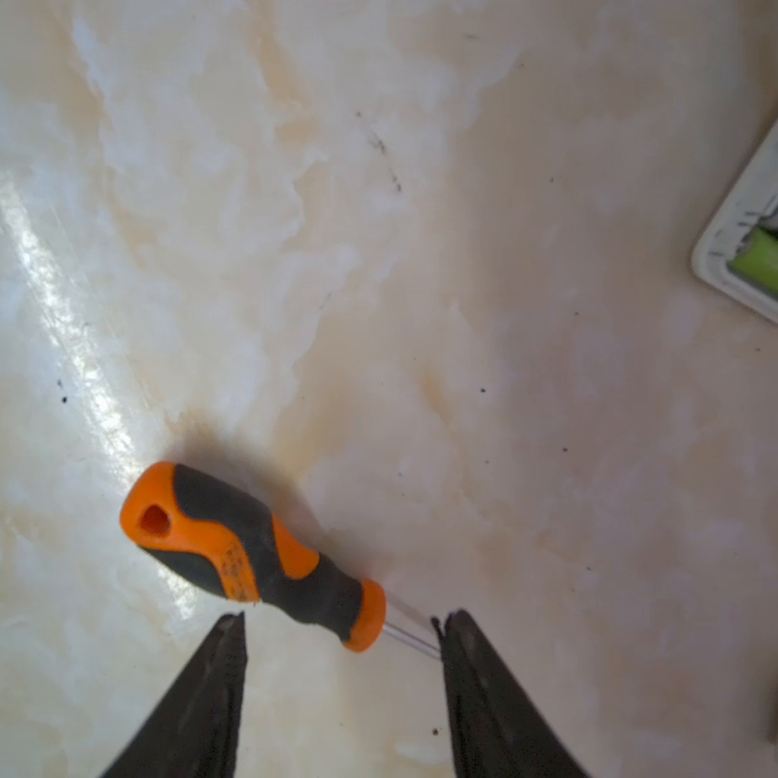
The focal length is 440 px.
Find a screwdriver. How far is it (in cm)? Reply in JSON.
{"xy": [203, 528], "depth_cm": 10.9}
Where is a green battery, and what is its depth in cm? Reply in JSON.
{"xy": [769, 263], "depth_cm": 13.1}
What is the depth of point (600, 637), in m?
0.16
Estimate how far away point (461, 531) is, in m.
0.14
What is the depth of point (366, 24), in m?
0.12
